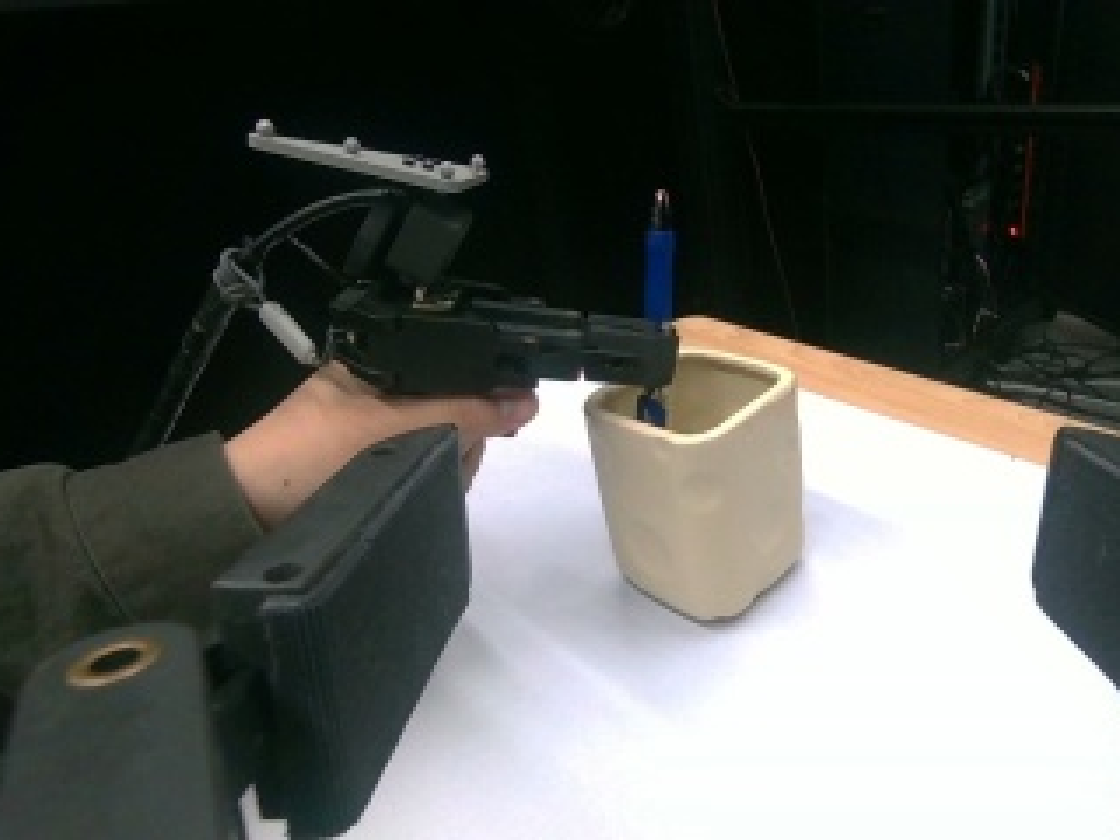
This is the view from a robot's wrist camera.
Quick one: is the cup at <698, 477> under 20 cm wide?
yep
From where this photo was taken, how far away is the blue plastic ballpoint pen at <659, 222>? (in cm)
Depth: 31.8 cm.
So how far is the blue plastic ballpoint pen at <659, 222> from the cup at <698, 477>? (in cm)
Around 10.8 cm.
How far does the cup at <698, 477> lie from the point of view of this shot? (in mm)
I'd say 324 mm.
